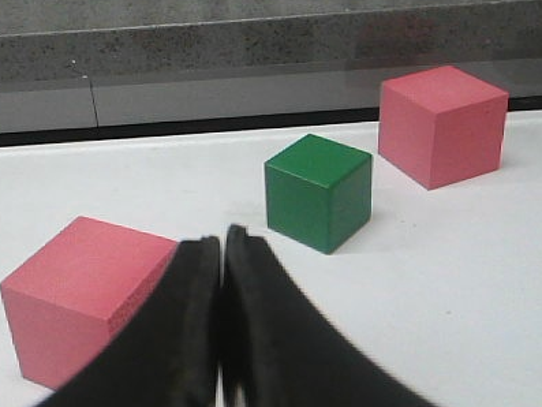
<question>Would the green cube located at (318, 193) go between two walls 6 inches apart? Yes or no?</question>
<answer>Yes.</answer>
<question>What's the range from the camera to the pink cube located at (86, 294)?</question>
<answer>11.6 inches.</answer>
